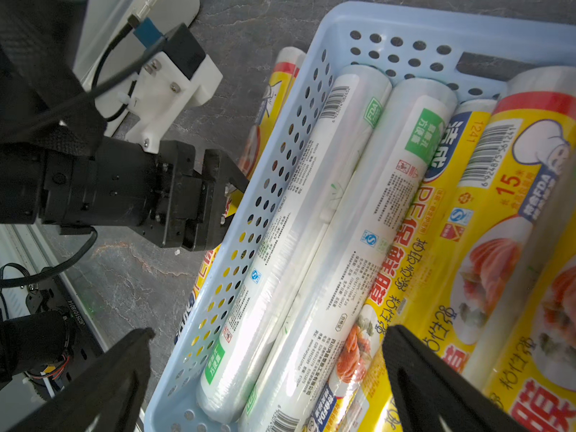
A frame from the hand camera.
How far in the gripper's pointing direction does the plastic wrap at x=355, y=243 lie beyond the fingertips in mm? Return JSON.
=> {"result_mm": 90}
In image terms, is the plastic wrap at x=355, y=243 left of the end effector? Return JSON.
=> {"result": false}
